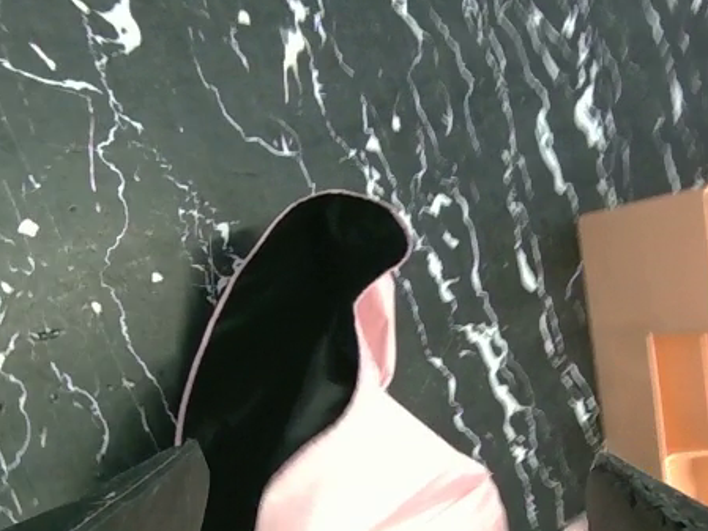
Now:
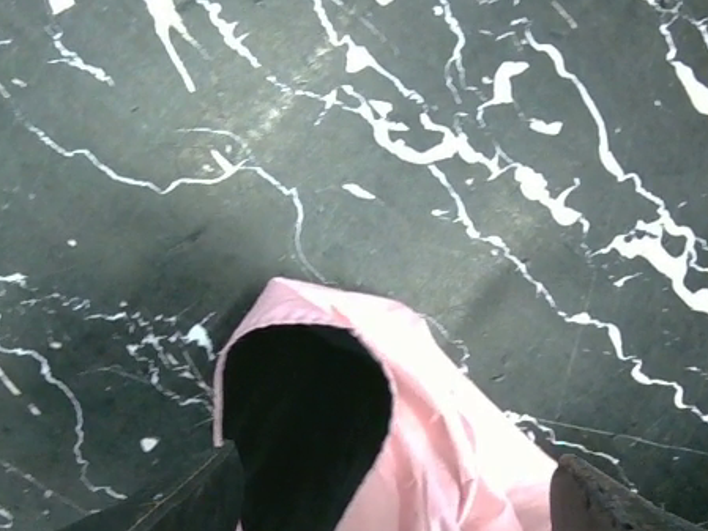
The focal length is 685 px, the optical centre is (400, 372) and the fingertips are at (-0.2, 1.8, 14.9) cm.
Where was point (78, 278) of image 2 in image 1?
[172, 150]
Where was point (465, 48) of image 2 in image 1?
[425, 174]
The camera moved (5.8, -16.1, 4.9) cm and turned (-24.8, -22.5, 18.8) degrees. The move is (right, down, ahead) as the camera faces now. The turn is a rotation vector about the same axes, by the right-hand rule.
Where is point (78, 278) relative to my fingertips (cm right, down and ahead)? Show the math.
In image 1: (172, 150)
Lens distortion: small
Corrected for the turn = (172, 150) rotated by (24.8, 22.5, -18.8) degrees = (305, -154)
Shift in y = -154 - 278 = -432 px
Pixels from centre = -154 - 372 = -526 px
Depth = (focal length × move down - pixels from centre × move ahead) / shift = (685 × (-16.1) - (-526) × 4.9) / (-432) = (-11028.5 - (-2577.4)) / (-432) = -8451.1 / (-432) = 19.6 cm
Right of the camera = (x - centre x) × depth / focal length = (78 - 400) × 19.6 / 685 = -9.2 cm
Down from the camera = (y - centre y) × depth / focal length = (278 - 372) × 19.6 / 685 = -2.7 cm
Offset = (right, down, depth) - fingertips = (-9.2, -2.7, 19.6) - (-0.2, 1.8, 14.9) = (-9.0, -4.5, 4.7) cm
Between the fingers? no
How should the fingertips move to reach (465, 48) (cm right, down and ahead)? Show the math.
In image 1: (425, 174)
Lens distortion: small
Corrected for the turn = (425, 174) rotated by (24.8, 22.5, -18.8) degrees = (605, -311)
Shift in y = -311 - 48 = -359 px
Pixels from centre = -311 - 372 = -683 px
Depth = (focal length × move down - pixels from centre × move ahead) / shift = (685 × (-16.1) - (-683) × 4.9) / (-359) = (-11028.5 - (-3346.7)) / (-359) = -7681.8 / (-359) = 21.4 cm
Right of the camera = (x - centre x) × depth / focal length = (465 - 400) × 21.4 / 685 = 2.0 cm
Down from the camera = (y - centre y) × depth / focal length = (48 - 372) × 21.4 / 685 = -10.1 cm
Offset = (right, down, depth) - fingertips = (2.0, -10.1, 21.4) - (-0.2, 1.8, 14.9) = (2.2, -11.9, 6.5) cm
Between the fingers? no
